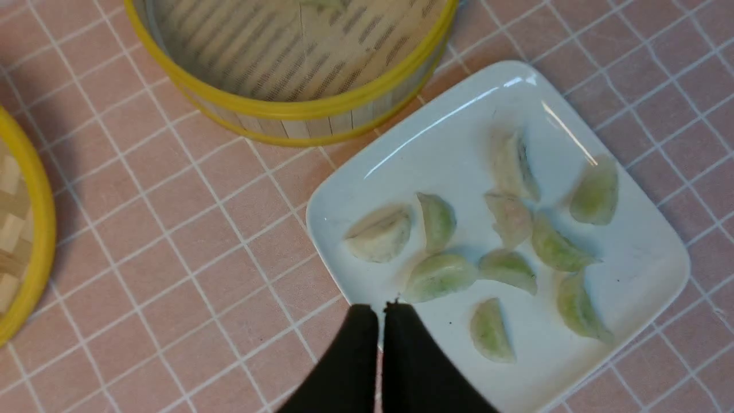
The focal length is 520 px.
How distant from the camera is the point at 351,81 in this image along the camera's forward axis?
417 millimetres

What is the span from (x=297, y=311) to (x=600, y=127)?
0.294 meters

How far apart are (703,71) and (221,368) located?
474 millimetres

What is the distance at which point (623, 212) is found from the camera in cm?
41.6

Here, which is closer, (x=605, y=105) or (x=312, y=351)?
(x=312, y=351)

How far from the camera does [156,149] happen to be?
43.4 centimetres

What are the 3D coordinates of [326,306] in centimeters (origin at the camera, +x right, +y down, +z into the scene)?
(-3.3, 7.4, 41.0)

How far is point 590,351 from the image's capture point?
15.52 inches

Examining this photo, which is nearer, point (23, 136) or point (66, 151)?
point (23, 136)

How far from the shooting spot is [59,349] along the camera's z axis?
1.321 ft

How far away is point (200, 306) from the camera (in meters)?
0.409

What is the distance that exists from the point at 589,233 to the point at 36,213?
0.428 m

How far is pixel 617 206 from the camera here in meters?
0.417

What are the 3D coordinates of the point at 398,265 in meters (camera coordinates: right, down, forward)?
(0.023, 0.042, 0.410)

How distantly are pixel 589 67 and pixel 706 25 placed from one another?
11.6 centimetres

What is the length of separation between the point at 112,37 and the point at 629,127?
451 mm

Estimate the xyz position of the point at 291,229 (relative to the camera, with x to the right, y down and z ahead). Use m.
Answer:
(-0.063, 0.013, 0.421)

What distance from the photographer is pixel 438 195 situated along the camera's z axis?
422mm

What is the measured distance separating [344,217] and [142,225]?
0.164 meters

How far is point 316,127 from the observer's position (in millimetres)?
397
